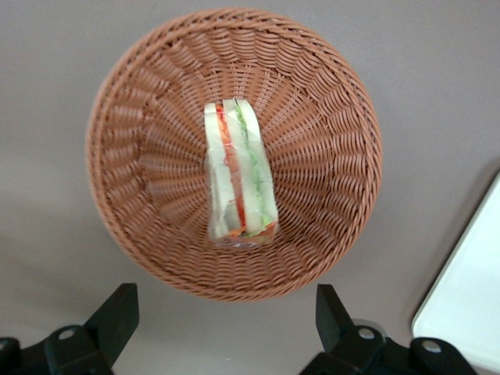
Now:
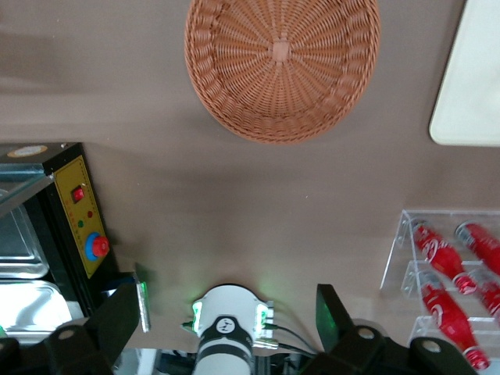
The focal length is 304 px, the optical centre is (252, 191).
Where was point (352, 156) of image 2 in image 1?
[303, 326]
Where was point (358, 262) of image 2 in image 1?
out of view
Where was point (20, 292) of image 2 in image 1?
out of view
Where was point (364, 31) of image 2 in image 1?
[356, 183]
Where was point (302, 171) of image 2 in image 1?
[230, 326]
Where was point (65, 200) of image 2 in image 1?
out of view
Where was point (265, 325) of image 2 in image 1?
out of view
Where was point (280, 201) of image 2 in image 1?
[189, 356]
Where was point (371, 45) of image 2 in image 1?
[361, 206]
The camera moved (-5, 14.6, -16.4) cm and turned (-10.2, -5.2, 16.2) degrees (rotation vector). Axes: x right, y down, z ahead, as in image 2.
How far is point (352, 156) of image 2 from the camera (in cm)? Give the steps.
Match in image 1: (303, 326)
Lens distortion: small
With the camera's turn undone = (303, 326) rotated by (10.2, 5.2, -16.2) degrees = (355, 246)
Parallax in y = 246 - 156 = 90 px
Pixels from centre = 246 - 191 = 55 px
Depth = (focal length · move down - pixels from centre · move ahead) / parallax = (304 · 14.6 - 55 · (-16.4)) / 90 = (4438.4 - (-902)) / 90 = 5340.4 / 90 = 59.3 cm
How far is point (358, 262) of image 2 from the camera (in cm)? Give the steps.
Match in image 1: out of view, so can't triangulate
Estimated depth ≈ 70.5 cm
